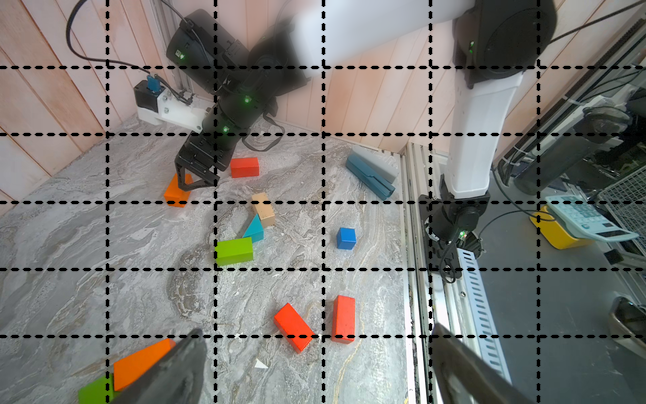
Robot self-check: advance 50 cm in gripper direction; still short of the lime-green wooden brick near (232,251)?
Nope.
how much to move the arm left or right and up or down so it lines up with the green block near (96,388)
Left 24.9 cm, down 19.8 cm.
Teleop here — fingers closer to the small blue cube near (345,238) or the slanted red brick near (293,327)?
The slanted red brick.
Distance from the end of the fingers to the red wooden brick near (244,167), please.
~44.7 cm.
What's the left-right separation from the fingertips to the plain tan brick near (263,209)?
Left 10.4 cm.
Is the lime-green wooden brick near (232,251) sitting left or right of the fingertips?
Left.
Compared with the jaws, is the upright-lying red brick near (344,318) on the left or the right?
Right.
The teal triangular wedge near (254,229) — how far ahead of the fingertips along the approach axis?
~28.3 cm.
